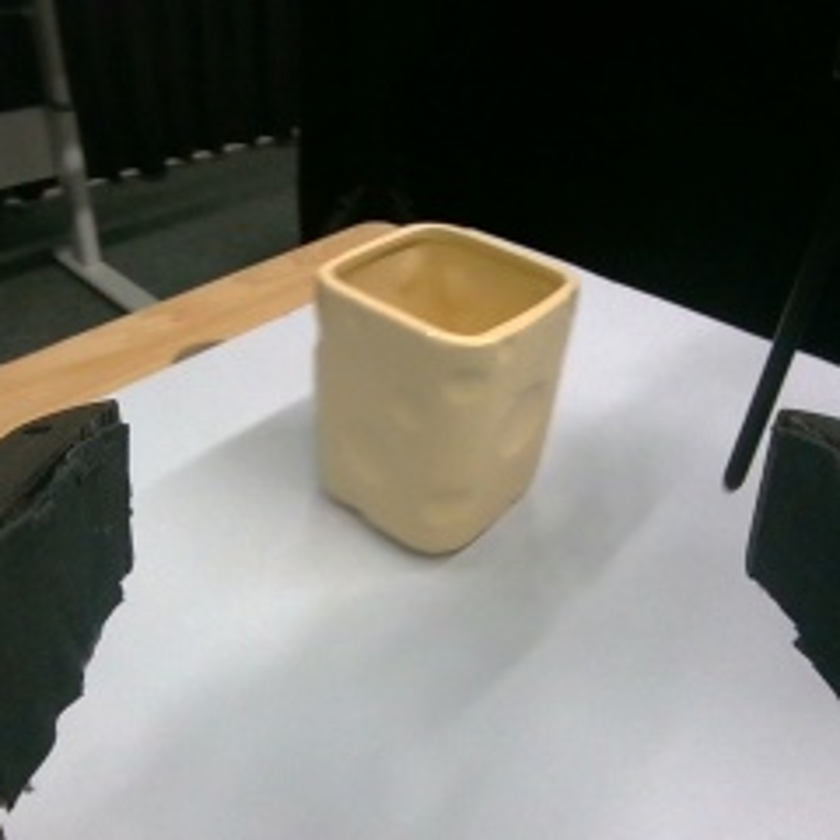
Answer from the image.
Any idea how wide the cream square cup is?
10.0cm
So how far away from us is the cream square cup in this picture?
34.9cm
